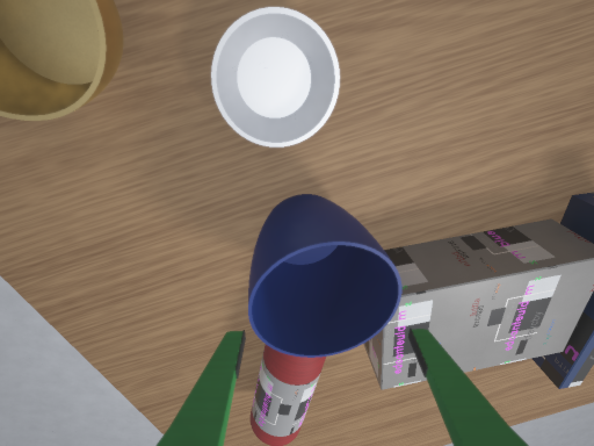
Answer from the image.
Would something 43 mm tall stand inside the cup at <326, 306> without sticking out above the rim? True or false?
True.
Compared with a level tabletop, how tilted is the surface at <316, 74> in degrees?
58 deg.
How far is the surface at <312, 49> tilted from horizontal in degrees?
60 deg.
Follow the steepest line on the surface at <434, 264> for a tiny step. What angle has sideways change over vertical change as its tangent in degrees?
0 deg.
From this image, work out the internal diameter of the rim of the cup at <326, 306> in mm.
70 mm.
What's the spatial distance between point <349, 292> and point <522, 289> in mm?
110 mm.
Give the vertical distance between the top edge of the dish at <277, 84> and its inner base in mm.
15 mm.
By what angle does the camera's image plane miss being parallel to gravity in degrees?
58 deg.
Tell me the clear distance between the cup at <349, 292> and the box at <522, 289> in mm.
12 mm.
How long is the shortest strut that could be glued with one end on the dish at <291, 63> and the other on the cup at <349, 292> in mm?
31 mm.
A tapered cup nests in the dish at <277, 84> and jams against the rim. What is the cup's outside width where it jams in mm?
54 mm.
